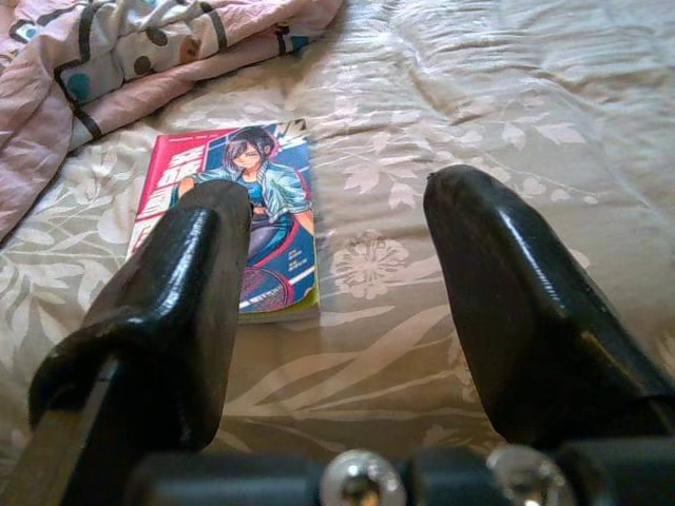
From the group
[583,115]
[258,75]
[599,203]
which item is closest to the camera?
[599,203]

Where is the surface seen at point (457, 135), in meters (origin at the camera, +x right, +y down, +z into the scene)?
(0.116, -0.106, 0.393)

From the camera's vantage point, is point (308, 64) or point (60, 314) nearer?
point (60, 314)

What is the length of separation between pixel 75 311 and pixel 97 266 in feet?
0.124

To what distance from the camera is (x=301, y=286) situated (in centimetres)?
28.5

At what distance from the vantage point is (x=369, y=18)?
55.0 centimetres

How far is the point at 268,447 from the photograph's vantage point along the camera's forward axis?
0.303m

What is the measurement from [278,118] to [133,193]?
15.8cm

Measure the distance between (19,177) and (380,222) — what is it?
0.308 m

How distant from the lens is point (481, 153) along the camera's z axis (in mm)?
375

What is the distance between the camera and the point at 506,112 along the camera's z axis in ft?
1.344

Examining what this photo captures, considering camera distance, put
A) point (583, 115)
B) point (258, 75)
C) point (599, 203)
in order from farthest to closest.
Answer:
1. point (258, 75)
2. point (583, 115)
3. point (599, 203)

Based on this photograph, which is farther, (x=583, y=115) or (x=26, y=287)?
(x=583, y=115)

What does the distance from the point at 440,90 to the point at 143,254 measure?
0.438 meters

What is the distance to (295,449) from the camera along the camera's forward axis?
302 mm

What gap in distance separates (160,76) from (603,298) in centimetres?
48.2

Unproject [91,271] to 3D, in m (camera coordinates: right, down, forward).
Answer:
(-0.184, 0.018, 0.320)

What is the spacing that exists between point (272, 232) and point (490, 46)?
363 mm

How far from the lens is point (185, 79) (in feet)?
1.479

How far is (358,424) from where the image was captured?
0.292m

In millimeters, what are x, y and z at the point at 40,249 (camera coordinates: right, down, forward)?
(-235, 1, 338)

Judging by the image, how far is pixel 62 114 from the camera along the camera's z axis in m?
0.394

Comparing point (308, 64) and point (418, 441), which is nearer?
point (418, 441)
